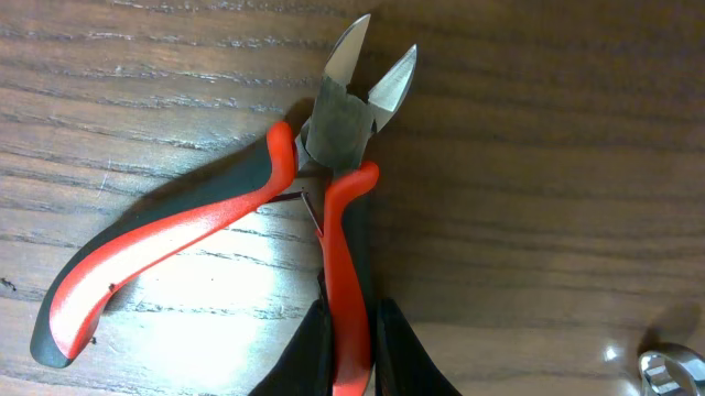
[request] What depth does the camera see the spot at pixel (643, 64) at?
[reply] 76 mm.
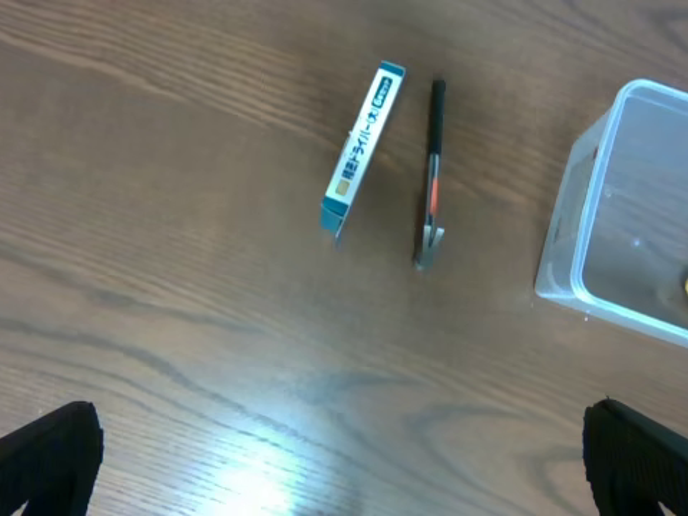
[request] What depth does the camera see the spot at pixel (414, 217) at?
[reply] 437 mm.
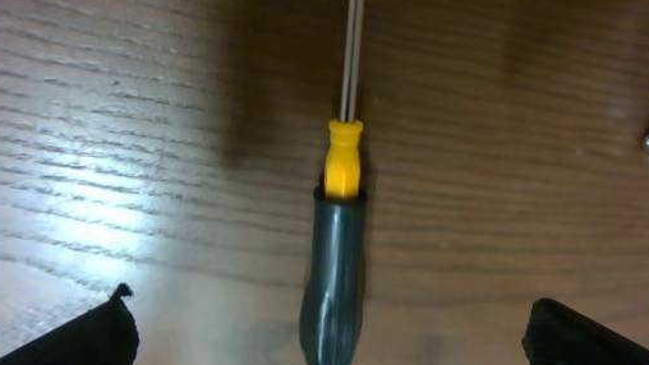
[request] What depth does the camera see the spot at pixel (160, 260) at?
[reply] 147 mm.
